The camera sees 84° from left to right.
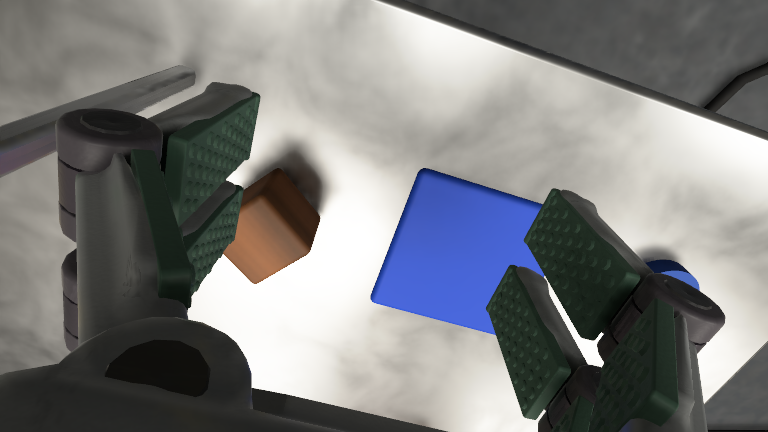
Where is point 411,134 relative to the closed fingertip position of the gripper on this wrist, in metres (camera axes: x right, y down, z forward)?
(0.014, -0.047, 0.099)

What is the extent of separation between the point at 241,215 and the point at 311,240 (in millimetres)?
38

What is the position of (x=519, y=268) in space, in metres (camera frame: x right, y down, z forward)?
(0.045, 0.018, 0.142)

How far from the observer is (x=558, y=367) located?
0.105m

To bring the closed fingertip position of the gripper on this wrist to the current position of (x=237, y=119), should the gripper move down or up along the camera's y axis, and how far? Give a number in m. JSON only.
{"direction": "up", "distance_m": 0.027}

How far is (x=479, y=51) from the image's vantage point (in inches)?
8.17

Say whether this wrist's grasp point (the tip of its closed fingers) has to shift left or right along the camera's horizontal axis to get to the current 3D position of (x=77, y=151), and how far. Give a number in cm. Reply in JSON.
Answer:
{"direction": "left", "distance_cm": 5.0}

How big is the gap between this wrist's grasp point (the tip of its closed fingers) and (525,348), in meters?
0.053

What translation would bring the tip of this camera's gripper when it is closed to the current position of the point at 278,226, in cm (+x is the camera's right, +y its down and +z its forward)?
(-5.3, 0.2, 8.0)

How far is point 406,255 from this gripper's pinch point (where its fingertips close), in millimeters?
132

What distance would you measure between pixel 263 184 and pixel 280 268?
4.5cm

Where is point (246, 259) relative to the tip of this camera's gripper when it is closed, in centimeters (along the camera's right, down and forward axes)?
(-7.2, 1.9, 9.0)

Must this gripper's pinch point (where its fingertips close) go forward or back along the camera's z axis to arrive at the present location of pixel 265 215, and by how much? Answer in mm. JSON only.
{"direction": "forward", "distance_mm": 78}

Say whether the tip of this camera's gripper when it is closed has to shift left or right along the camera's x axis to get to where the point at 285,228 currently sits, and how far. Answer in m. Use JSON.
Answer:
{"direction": "left", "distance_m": 0.050}

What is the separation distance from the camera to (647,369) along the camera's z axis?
0.212ft

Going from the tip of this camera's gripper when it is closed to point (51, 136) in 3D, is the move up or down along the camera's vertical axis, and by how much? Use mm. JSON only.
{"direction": "up", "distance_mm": 26}

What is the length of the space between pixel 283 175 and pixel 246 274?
2.24 inches

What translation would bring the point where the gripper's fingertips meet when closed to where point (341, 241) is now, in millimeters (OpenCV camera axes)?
(-27, 12, 131)

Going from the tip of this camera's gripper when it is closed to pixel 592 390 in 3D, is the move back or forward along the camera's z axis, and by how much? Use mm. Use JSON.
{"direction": "back", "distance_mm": 29}

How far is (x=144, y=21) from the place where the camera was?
0.204 meters
